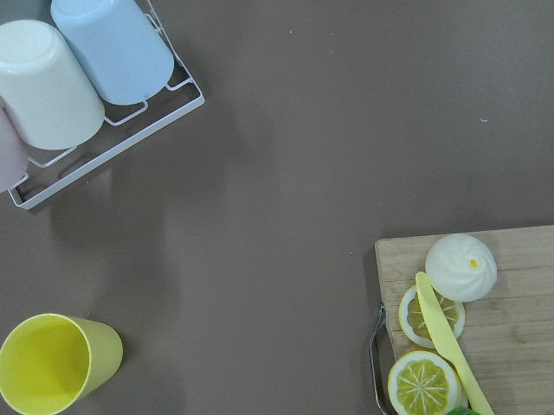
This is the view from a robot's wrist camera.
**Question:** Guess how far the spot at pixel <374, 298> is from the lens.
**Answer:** I'd say 386 mm.

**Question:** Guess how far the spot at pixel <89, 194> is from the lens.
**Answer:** I'd say 430 mm.

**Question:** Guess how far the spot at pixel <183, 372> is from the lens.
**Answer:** I'd say 379 mm.

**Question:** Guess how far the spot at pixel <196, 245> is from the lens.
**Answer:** I'd say 409 mm.

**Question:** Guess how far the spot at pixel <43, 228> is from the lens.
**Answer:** I'd say 423 mm.

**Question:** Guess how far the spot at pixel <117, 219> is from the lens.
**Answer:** I'd say 421 mm.

